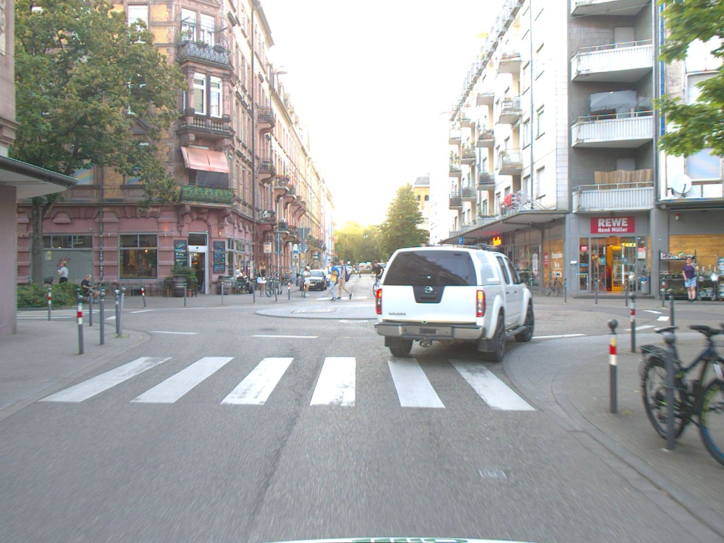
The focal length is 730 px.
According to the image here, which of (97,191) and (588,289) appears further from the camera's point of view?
(97,191)

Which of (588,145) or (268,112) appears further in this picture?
(268,112)

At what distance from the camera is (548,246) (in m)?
35.2

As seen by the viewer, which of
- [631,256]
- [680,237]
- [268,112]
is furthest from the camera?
[268,112]

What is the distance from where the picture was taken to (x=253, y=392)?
8.80 meters

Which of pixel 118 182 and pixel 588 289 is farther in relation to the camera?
pixel 118 182

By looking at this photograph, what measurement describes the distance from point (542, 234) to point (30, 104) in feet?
76.7

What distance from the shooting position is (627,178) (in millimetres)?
30018

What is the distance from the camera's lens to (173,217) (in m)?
37.1

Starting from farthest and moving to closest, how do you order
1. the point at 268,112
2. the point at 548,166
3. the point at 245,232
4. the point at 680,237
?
the point at 268,112 → the point at 245,232 → the point at 548,166 → the point at 680,237

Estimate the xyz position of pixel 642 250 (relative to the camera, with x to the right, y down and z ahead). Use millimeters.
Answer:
(11772, -827, 30547)

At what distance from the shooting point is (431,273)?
11.1 metres

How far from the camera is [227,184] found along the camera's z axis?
125 feet

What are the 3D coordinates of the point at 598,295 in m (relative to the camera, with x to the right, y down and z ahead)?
(8.94, 0.88, 27.53)

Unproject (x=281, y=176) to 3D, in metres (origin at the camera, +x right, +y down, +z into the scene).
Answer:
(-6.83, -7.66, 61.78)

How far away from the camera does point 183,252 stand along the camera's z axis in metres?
37.1

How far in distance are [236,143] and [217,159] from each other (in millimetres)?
3860

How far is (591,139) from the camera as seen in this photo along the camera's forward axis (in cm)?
3057

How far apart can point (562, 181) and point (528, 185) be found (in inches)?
255

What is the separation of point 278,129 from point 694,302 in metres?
45.3

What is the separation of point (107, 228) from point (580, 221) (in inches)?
907

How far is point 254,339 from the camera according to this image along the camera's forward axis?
14.9m

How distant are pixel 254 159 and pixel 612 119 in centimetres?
2560
